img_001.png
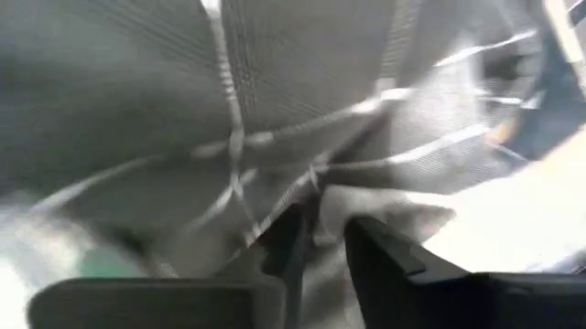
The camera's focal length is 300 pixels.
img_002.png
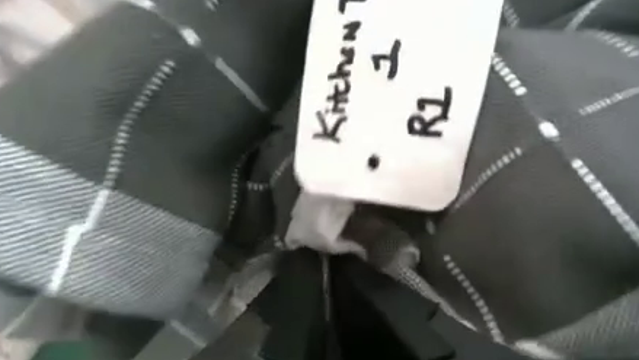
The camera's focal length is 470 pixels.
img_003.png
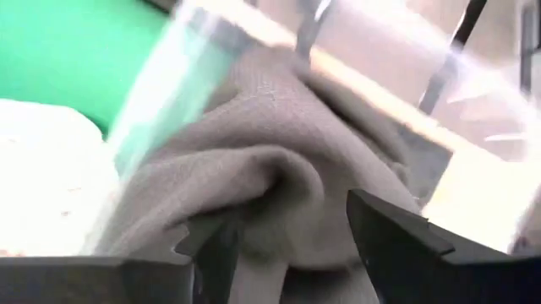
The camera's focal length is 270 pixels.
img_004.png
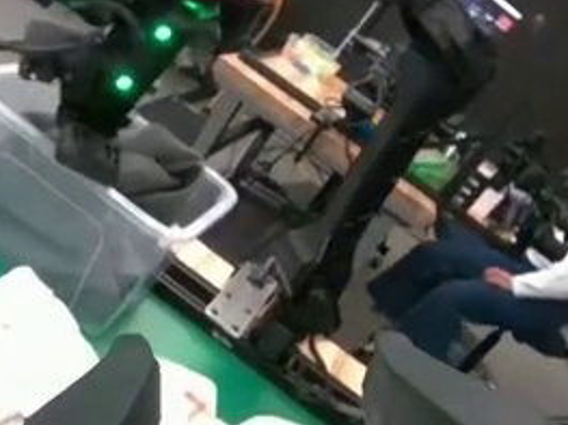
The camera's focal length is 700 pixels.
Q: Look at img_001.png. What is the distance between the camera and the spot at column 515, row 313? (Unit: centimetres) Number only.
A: 3.5
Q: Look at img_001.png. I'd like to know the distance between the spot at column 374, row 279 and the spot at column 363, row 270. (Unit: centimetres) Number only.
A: 1.0
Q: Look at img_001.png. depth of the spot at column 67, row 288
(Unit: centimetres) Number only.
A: 3.4
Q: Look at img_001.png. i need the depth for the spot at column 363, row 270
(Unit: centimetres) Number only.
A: 8.7
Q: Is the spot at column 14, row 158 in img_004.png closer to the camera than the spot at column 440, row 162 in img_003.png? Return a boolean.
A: False
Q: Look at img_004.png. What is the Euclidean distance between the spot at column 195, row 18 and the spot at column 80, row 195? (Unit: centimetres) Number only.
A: 18.3
